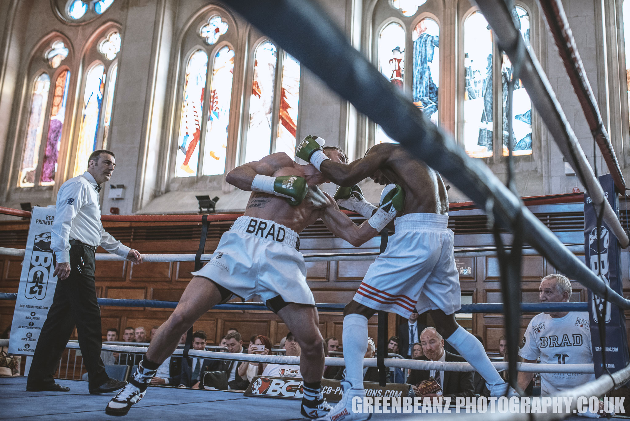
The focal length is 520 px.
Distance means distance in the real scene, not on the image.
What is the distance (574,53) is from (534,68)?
0.36 meters

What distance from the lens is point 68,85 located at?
10500 millimetres

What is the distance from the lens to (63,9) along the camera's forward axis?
10797 mm

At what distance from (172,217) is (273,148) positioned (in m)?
6.08

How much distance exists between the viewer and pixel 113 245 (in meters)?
3.08

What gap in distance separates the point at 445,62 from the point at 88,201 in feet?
21.7

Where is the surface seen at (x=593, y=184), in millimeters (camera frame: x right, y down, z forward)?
(854, -81, 1604)

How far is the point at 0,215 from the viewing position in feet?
33.4

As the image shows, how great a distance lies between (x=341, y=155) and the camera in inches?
99.0

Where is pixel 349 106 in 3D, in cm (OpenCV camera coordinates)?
(51, -154, 775)

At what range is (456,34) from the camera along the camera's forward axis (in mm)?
8203

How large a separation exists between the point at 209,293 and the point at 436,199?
999 millimetres

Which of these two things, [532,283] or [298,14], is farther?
[532,283]

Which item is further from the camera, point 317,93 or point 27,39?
point 27,39

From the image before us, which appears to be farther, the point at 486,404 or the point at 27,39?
the point at 27,39

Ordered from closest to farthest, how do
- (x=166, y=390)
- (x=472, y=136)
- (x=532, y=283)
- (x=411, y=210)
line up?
(x=411, y=210) → (x=166, y=390) → (x=532, y=283) → (x=472, y=136)

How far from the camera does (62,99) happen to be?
414 inches

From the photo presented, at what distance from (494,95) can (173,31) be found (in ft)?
19.8

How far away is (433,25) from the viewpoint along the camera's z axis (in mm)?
8555

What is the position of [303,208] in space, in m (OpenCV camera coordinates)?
(-0.05, -0.01, 2.36)

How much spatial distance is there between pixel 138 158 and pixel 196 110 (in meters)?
1.43

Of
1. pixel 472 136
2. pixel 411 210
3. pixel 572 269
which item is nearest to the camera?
pixel 572 269

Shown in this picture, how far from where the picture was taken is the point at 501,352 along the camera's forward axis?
18.1 ft
